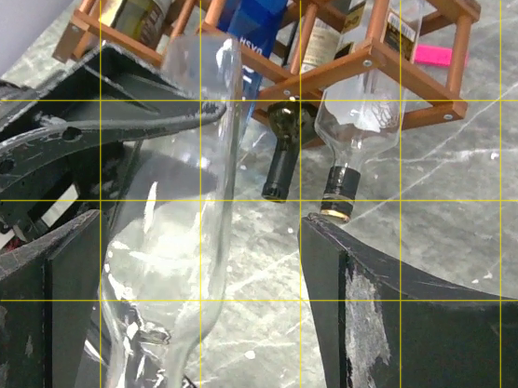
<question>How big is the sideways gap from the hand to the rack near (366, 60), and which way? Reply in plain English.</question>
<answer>For the rack near (366, 60): 12.8 cm right.</answer>
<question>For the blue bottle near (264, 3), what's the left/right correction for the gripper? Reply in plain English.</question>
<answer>Roughly 5.7 cm right for the blue bottle near (264, 3).</answer>
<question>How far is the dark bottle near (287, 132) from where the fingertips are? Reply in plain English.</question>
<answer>34.7 cm away.</answer>
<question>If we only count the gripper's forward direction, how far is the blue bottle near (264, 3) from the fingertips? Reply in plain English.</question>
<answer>37.2 cm or so.</answer>
